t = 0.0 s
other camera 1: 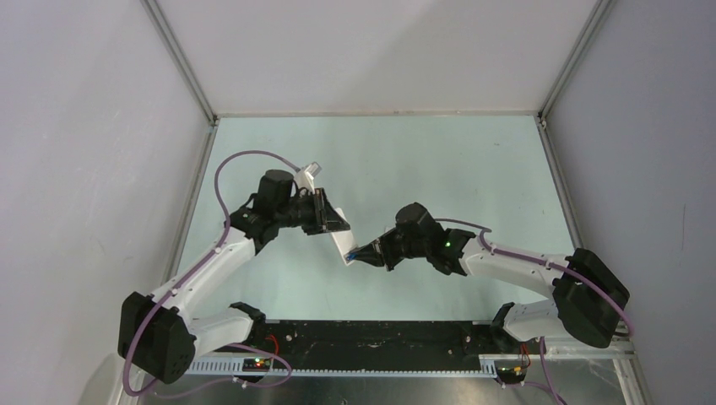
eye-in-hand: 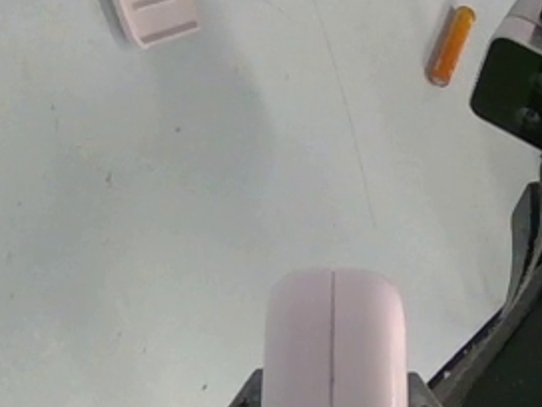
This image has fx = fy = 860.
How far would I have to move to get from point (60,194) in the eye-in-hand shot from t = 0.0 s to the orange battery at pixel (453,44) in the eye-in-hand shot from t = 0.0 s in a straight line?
224 mm

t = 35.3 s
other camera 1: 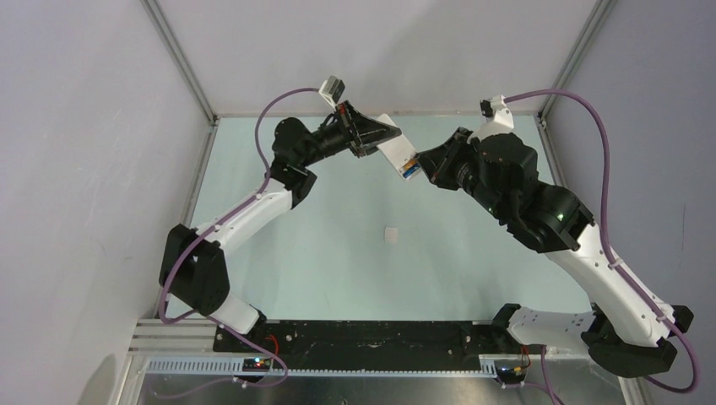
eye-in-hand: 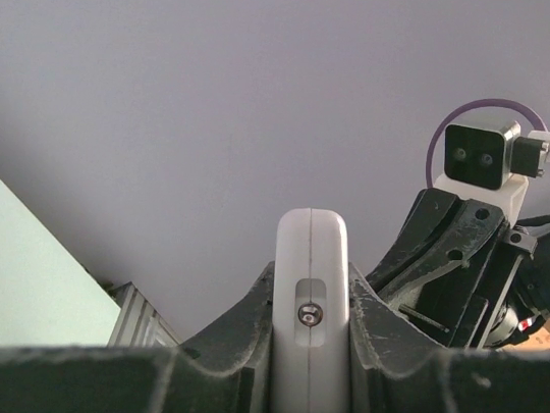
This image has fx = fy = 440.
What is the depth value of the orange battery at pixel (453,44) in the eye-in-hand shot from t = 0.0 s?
432 mm

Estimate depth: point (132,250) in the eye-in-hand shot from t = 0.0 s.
319 mm

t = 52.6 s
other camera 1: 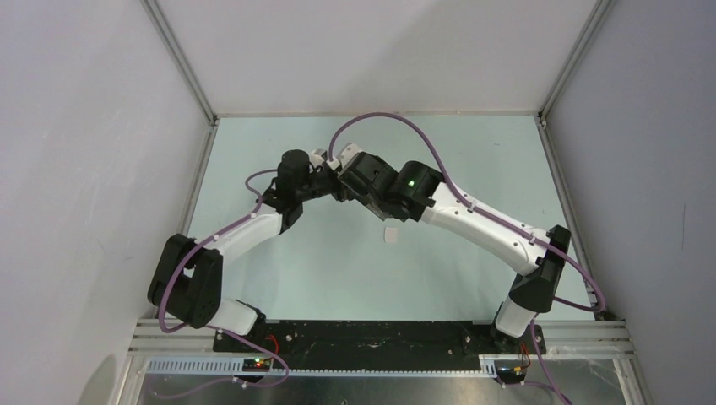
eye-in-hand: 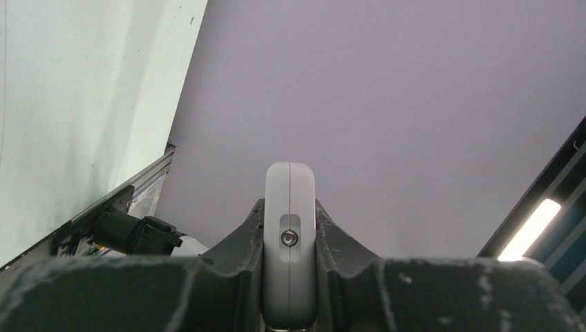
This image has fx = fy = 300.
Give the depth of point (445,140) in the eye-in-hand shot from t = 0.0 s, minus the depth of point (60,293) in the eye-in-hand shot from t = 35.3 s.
-211 mm

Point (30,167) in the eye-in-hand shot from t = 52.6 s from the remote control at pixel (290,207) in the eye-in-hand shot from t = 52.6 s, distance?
351 mm

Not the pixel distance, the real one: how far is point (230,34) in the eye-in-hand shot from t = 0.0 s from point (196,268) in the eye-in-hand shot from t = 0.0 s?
92 mm

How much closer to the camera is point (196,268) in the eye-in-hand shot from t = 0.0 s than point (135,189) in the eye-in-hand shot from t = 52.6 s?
283 mm

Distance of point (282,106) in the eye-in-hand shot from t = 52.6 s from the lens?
741 mm

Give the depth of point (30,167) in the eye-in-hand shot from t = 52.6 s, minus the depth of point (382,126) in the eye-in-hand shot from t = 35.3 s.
-401 mm

